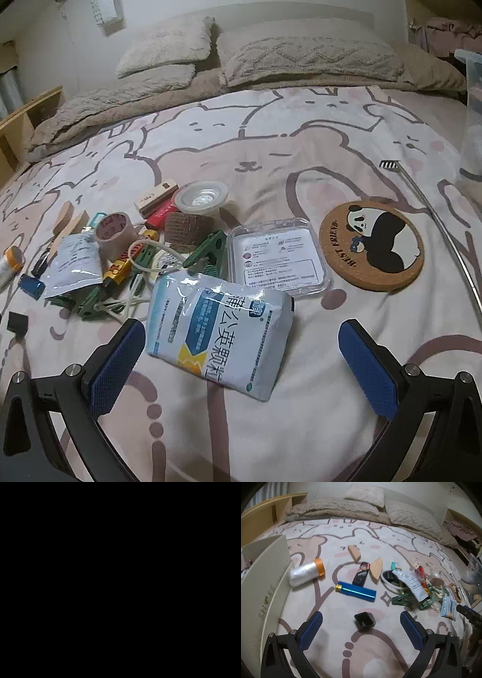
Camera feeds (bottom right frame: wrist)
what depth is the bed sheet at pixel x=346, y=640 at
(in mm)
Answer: Roughly 124 millimeters from the viewpoint.
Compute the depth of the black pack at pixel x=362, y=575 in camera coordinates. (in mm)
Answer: Roughly 214 millimeters from the viewpoint.
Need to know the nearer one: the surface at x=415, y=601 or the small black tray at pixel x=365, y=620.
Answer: Looks like the small black tray at pixel x=365, y=620.
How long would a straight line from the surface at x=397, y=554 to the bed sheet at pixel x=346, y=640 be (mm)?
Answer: I'd say 324 millimeters.
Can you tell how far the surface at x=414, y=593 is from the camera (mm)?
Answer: Close to 165 millimeters.
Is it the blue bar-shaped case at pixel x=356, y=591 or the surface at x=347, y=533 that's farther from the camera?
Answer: The surface at x=347, y=533 is further away.
